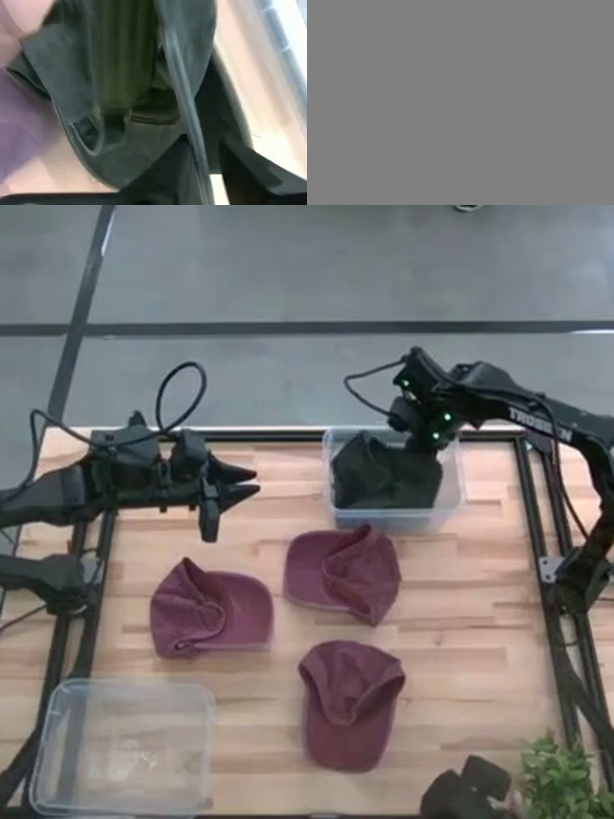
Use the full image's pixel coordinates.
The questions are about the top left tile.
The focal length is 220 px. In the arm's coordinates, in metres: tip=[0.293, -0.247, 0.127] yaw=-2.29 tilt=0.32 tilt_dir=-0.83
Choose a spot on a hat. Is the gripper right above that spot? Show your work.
Hat: pixel (123, 150)
Spot straight below the gripper: (208, 146)
Error right in the picture ≈ -0.056 m
Error up in the picture ≈ -0.015 m
Picture right, in the arm's axes = (cos(yaw), sin(yaw)) = (cos(-2.29), sin(-2.29)) = (-0.659, -0.752)
Picture up, in the arm's axes = (-sin(yaw), cos(yaw)) = (0.752, -0.659)
Move = error right × picture right + error up × picture up = -0.056 × (-0.659, -0.752) + (-0.015) × (0.752, -0.659) = (0.026, 0.052) m
New position = tip + move = (0.293, -0.247) + (0.026, 0.052) = (0.319, -0.195) m
Distance to move = √(0.026² + 0.052²) = 0.058 m
Lined up (within 0.02 m)? 0.058 ≥ 0.02, so no
